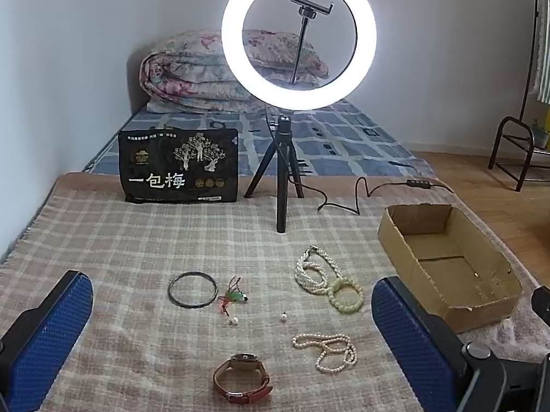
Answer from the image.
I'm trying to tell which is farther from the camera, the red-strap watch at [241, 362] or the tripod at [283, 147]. tripod
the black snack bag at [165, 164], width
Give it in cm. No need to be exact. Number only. 14
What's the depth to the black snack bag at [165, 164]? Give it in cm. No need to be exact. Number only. 65
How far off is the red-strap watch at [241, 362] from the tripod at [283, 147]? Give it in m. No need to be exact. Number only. 0.38
